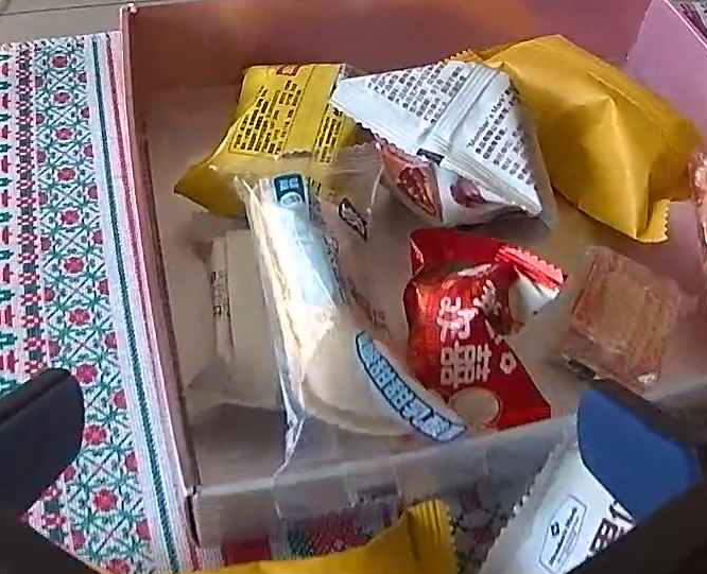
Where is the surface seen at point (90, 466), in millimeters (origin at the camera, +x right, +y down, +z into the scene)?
(-79, 56, 227)

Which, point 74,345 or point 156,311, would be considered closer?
point 156,311

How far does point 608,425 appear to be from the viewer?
0.129 meters

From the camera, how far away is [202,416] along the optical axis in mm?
230

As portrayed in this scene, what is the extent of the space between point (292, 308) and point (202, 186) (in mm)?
82

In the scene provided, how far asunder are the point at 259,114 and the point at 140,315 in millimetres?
81

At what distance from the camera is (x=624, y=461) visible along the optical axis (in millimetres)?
123

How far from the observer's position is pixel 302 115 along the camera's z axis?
0.888 ft

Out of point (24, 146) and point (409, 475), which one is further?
point (24, 146)

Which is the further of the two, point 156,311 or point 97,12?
point 97,12

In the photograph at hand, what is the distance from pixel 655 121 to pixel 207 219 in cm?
17.0

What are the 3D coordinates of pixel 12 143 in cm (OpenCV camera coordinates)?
(-13.7, -5.5, 29.4)

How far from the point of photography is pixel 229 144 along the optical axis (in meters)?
0.264

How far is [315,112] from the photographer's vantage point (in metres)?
0.272

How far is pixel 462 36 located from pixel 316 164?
0.121 meters

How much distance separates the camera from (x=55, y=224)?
275 mm

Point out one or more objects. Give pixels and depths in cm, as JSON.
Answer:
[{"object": "pink box", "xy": [675, 27], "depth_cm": 33.7}, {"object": "white printed pack", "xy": [463, 133], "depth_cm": 25.2}, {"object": "yellow pack", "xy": [335, 568], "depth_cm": 18.2}, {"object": "red pack", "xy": [467, 334], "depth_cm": 22.3}]

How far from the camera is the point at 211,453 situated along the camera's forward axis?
0.741 ft
